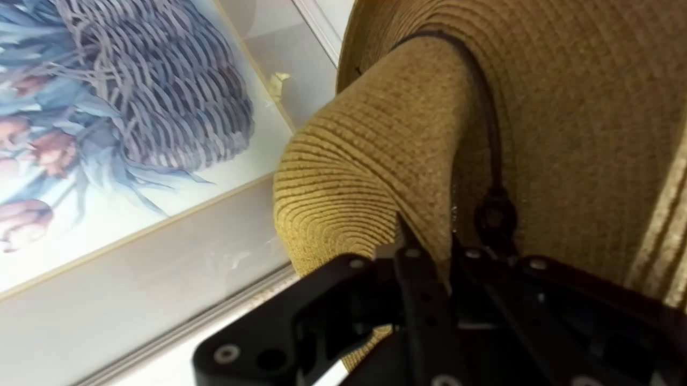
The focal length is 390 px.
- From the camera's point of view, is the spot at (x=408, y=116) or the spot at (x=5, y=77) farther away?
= spot at (x=5, y=77)
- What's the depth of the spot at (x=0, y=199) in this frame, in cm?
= 35.3
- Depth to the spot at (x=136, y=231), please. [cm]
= 37.8
